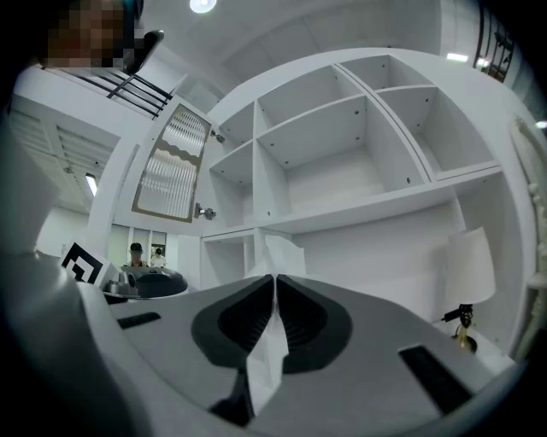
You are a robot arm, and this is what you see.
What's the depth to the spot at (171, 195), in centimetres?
39.7 cm.

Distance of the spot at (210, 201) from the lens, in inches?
21.6 in.

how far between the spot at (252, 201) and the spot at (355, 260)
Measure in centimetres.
56.9 cm.

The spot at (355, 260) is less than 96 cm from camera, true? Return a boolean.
True

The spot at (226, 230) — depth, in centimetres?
40.1 cm.

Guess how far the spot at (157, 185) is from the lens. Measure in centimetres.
35.5 cm.

